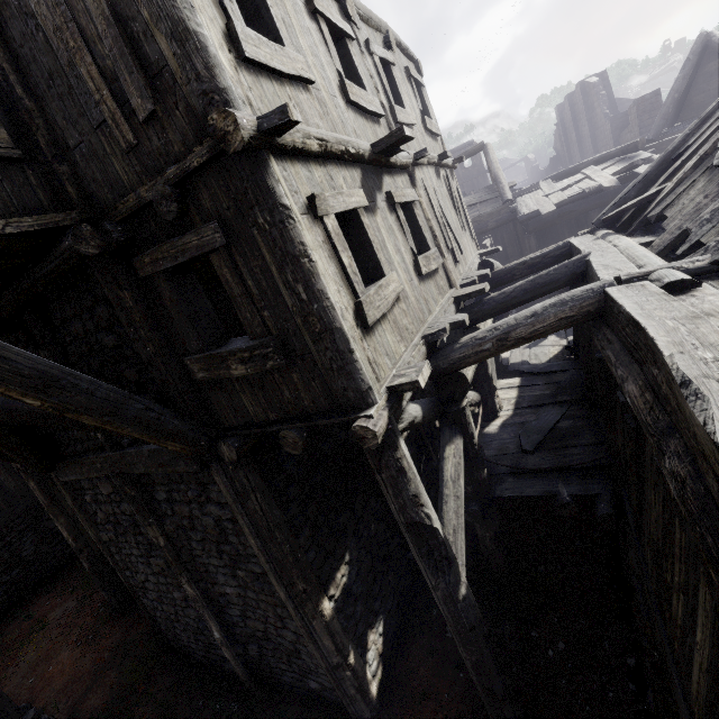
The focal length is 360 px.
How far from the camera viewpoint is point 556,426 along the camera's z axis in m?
6.97

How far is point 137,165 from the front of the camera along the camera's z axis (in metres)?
3.52

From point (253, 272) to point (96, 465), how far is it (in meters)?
5.02

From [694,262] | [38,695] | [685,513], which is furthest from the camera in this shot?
[38,695]

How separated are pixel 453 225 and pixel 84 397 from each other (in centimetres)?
819

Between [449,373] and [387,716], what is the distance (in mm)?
5587

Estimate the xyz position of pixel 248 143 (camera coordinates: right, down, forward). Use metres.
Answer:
(-0.89, -1.74, 2.89)

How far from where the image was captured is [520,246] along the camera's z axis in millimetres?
16766

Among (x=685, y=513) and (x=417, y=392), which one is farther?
(x=417, y=392)

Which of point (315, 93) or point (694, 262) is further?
point (315, 93)

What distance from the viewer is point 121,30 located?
3029 mm

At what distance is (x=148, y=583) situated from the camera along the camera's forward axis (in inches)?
287

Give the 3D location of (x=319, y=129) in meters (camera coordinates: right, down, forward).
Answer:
(-0.45, -2.57, 4.02)

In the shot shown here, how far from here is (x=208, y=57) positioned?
2898 mm

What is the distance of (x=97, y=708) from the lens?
750 cm

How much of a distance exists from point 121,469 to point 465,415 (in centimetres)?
547

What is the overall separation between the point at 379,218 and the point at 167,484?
504 cm

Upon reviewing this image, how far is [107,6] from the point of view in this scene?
2980 mm

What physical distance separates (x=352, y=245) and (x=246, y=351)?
6.50 ft

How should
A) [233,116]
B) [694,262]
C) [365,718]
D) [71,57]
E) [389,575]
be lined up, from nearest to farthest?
[233,116] < [71,57] < [694,262] < [365,718] < [389,575]

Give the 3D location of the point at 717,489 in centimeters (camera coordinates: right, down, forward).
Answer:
(180, 65, 181)

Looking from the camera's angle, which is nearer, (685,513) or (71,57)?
(685,513)

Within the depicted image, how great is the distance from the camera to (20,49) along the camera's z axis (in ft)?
12.0
